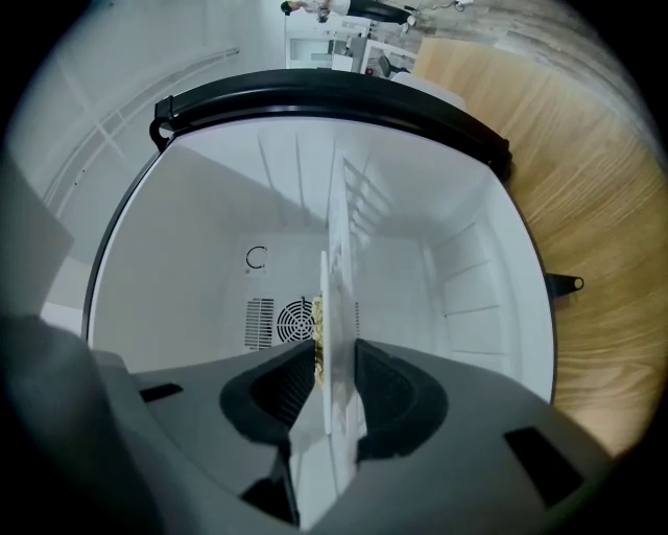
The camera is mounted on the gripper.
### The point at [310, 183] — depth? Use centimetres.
I'd estimate 18.7cm.

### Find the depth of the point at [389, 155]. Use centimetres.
15.0cm or so.

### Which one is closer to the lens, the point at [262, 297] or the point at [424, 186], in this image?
The point at [424, 186], it seems.

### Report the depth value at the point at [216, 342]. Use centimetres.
About 19.9cm.

